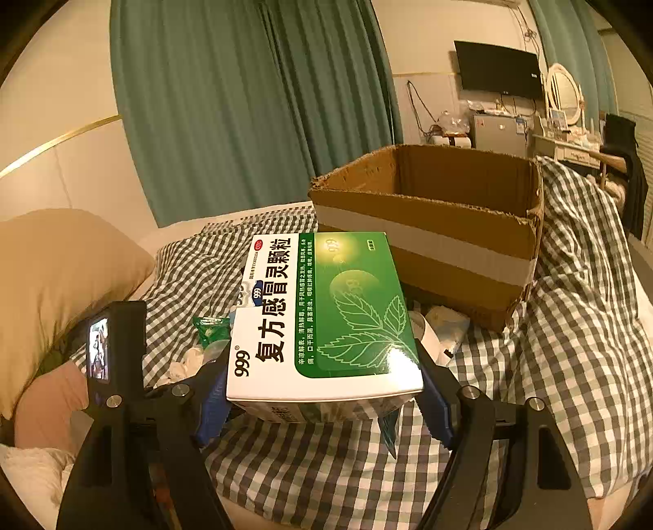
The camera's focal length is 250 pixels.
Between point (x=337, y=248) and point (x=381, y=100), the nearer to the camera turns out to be point (x=337, y=248).
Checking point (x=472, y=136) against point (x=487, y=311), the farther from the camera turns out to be point (x=472, y=136).
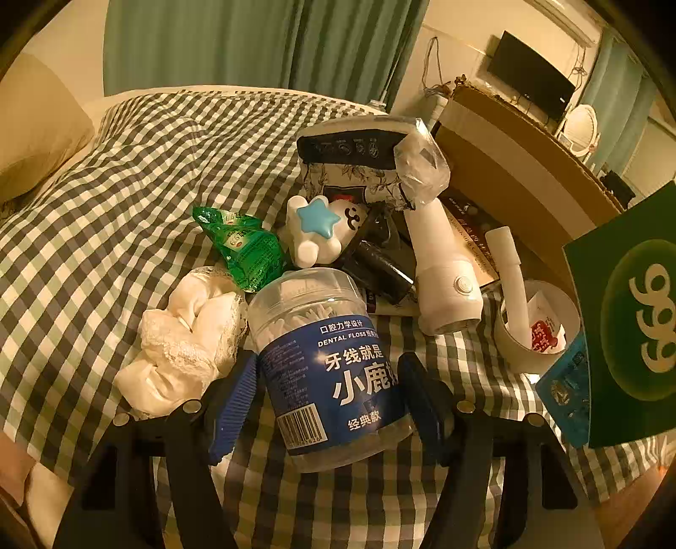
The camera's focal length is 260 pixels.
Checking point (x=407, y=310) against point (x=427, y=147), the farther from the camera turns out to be point (x=407, y=310).
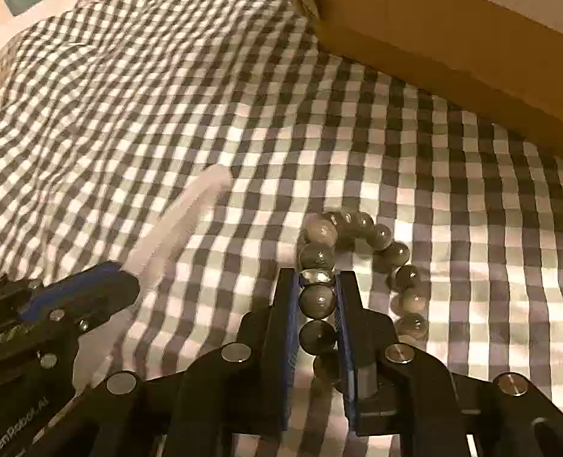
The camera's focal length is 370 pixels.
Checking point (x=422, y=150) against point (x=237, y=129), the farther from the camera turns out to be point (x=237, y=129).
